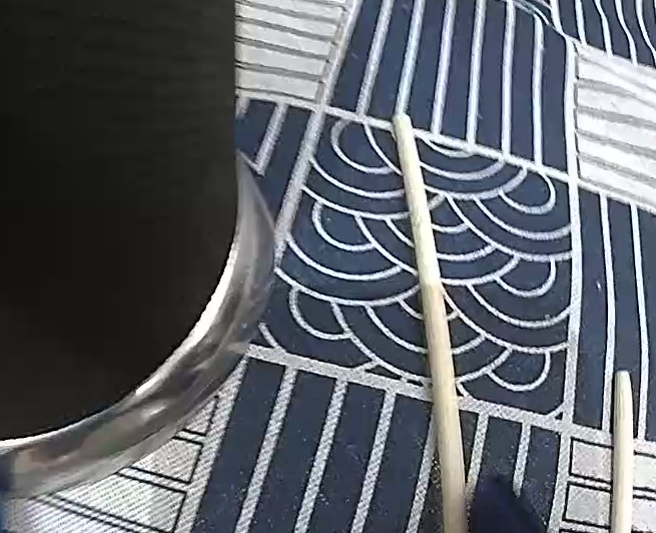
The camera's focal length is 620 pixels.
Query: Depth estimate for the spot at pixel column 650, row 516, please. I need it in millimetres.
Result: 121 millimetres
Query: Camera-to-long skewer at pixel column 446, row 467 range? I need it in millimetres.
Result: 119 millimetres
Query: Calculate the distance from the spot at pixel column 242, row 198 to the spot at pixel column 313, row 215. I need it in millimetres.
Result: 19 millimetres
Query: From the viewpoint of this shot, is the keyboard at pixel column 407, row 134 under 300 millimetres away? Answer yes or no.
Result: keyboard not found
